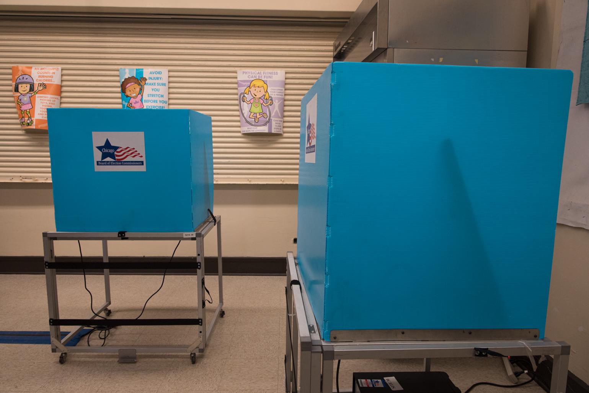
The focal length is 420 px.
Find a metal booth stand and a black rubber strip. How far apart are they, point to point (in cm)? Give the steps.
Metal booth stand: at (108, 266), depth ≈ 221.9 cm
Black rubber strip: at (125, 321), depth ≈ 217.9 cm
Difference in the image plane ≈ 30.2 cm
Depth difference = 221.9 - 217.9 = 4.0 cm
Straight-line distance = √(difference in the image plane² + depth difference²) = √(30.2² + 4.0²) = 30.5 cm
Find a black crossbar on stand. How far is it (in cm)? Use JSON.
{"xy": [123, 265], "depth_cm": 220.6}
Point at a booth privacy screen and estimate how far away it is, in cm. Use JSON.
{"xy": [429, 194], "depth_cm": 105.7}
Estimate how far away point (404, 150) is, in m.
1.044
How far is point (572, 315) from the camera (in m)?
1.910
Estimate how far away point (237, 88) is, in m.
3.287
